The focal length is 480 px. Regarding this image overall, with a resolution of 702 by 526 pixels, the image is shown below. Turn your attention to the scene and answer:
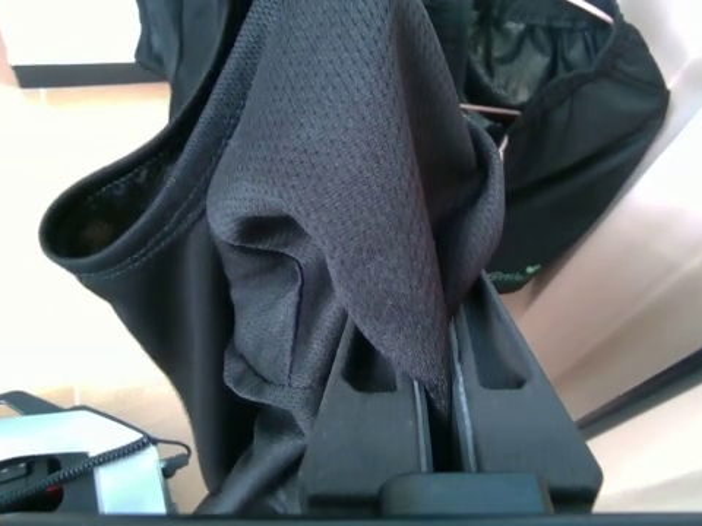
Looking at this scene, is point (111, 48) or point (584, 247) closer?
point (584, 247)

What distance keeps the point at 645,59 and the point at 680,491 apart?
22.73 inches

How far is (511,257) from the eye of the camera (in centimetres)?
65.1

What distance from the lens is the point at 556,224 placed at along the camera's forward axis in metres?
0.588

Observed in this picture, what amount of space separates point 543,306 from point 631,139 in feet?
1.095

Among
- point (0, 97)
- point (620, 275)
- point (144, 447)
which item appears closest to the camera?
point (620, 275)

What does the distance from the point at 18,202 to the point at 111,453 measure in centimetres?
87.7

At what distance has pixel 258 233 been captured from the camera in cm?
11.4

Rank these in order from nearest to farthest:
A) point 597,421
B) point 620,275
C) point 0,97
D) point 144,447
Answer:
point 597,421, point 620,275, point 144,447, point 0,97

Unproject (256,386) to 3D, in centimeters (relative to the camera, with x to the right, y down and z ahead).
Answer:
(-2.9, 3.8, 14.8)

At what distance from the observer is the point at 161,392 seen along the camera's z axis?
3.758ft

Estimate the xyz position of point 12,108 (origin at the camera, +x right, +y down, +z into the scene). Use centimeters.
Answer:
(-104.3, -47.7, 151.5)

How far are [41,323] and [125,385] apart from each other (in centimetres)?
25.9

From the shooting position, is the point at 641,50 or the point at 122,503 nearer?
the point at 641,50

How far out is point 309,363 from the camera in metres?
0.133

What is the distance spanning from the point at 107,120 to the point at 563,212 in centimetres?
150.1

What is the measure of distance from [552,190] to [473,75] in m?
0.166

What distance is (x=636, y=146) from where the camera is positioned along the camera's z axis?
0.488 m

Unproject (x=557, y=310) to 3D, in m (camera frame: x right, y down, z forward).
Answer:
(0.328, 0.075, 0.725)

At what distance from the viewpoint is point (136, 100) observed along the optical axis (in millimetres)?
1622

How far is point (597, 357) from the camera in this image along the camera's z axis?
27.57 inches

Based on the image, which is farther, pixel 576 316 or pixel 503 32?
pixel 576 316

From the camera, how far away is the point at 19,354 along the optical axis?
112.9 centimetres
